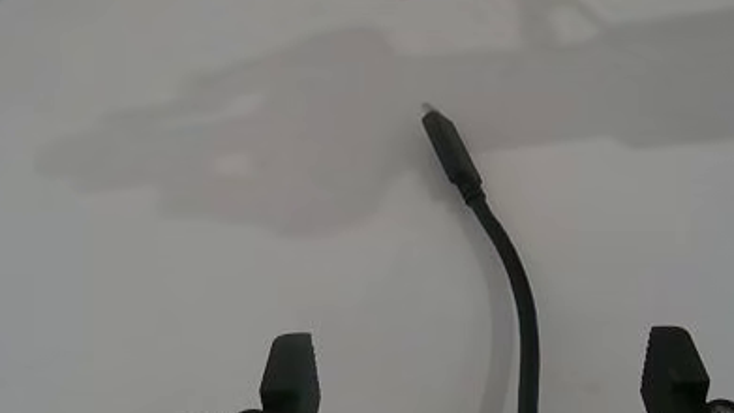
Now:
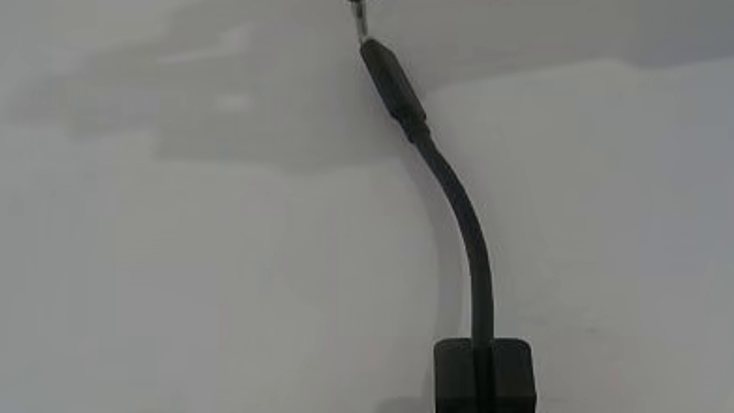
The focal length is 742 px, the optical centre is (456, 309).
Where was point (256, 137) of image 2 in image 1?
[286, 208]
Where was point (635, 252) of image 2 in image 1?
[635, 313]
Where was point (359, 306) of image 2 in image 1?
[381, 364]
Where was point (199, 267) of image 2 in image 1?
[234, 328]
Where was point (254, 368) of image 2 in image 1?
out of view
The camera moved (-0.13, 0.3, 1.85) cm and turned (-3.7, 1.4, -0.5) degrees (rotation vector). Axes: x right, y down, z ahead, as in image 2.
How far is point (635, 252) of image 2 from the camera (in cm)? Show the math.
Same point in image 1: (635, 313)
Lens distortion: small
With the camera's turn undone = (635, 313) rotated by (3.7, -1.4, 0.5) degrees = (616, 267)
Shift in x = 616 - 635 = -19 px
Pixels from centre = 616 - 456 = 160 px
Depth = (focal length * move right - pixels from centre * move ahead) / shift = (742 * (-0.13) - 160 * 1.85) / (-19) = (-96.46 - 296) / (-19) = -392.46 / (-19) = 20.7 cm
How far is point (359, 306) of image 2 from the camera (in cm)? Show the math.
Same point in image 1: (381, 364)
Lens distortion: small
With the camera's turn undone = (381, 364) rotated by (3.7, -1.4, 0.5) degrees = (363, 315)
Shift in y = 315 - 306 = 9 px, too small to triangulate
Depth by eye ≈ 22.1 cm
